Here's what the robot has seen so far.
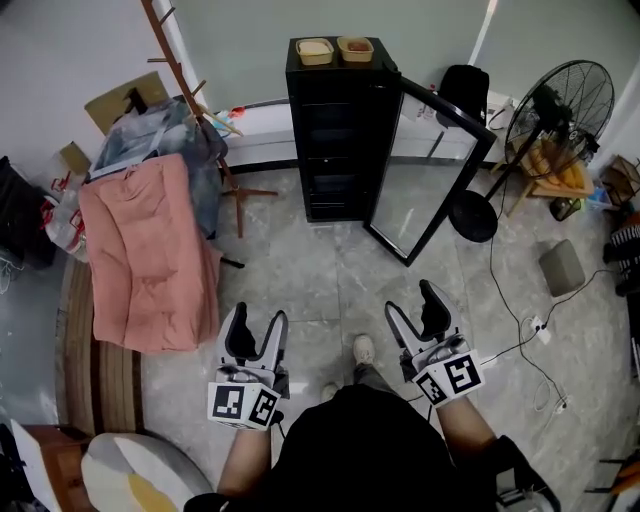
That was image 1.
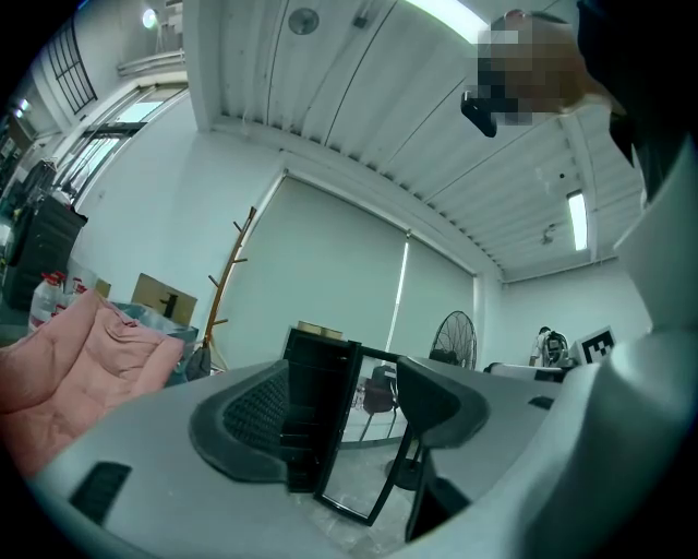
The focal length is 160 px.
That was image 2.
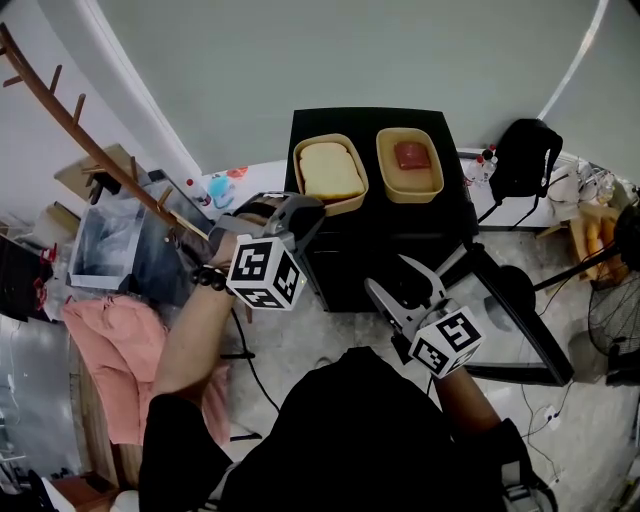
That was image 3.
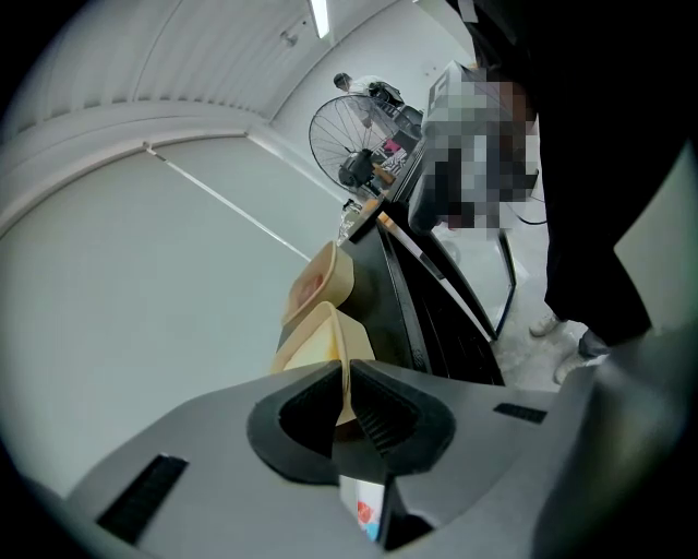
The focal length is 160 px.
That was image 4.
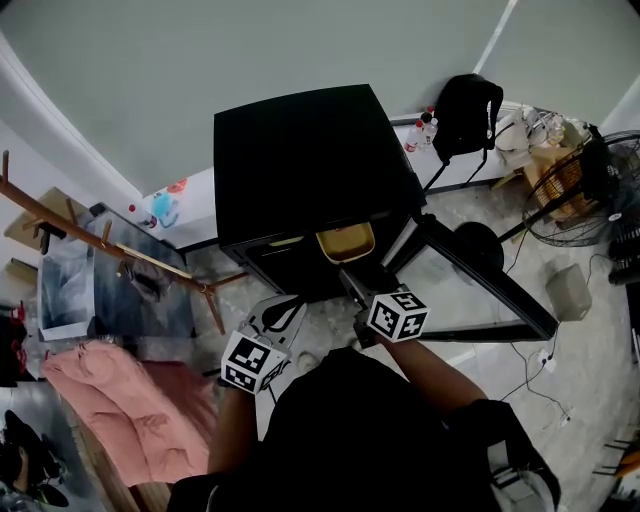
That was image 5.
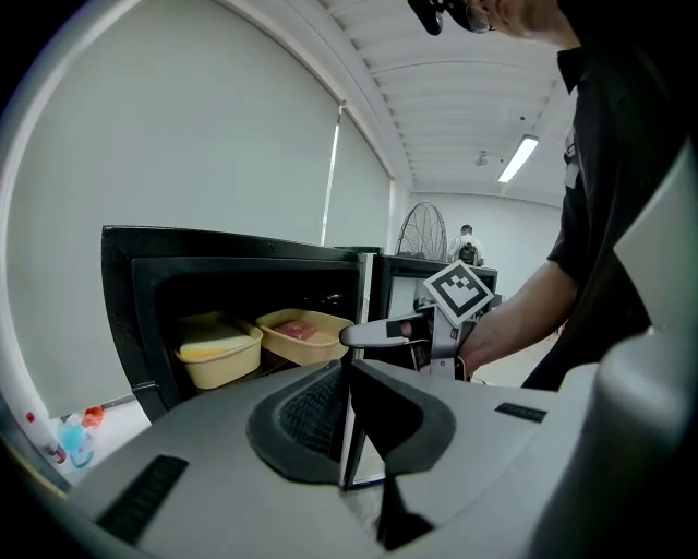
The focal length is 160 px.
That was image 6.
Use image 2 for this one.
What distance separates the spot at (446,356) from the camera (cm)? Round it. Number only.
108

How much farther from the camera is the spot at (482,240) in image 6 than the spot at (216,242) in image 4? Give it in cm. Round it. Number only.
198

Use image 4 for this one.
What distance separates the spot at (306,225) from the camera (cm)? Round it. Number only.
152

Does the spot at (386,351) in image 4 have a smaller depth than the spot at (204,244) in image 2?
Yep.

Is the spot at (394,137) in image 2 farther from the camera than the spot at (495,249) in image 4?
Yep.

